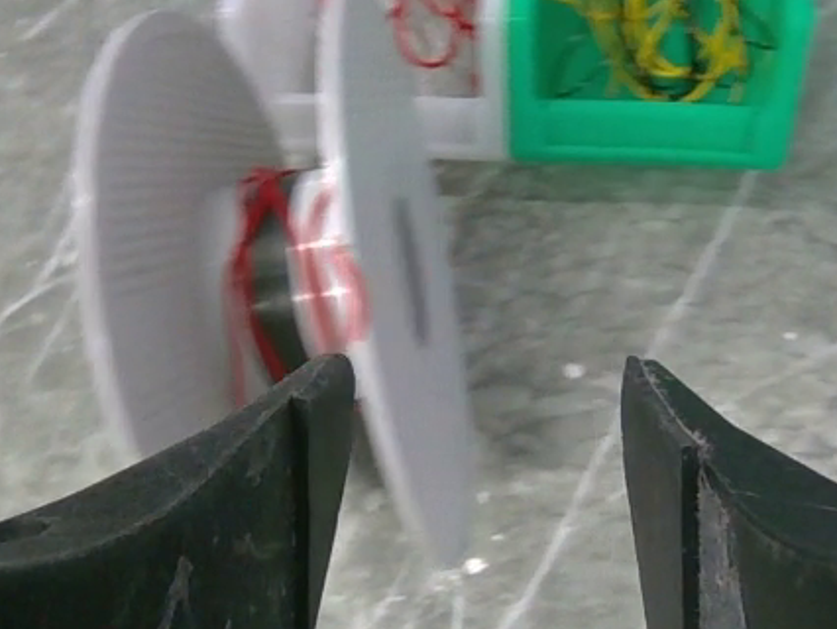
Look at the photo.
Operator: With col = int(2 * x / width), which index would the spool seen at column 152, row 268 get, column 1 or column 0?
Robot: column 0
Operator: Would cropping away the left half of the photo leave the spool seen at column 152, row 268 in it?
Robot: no
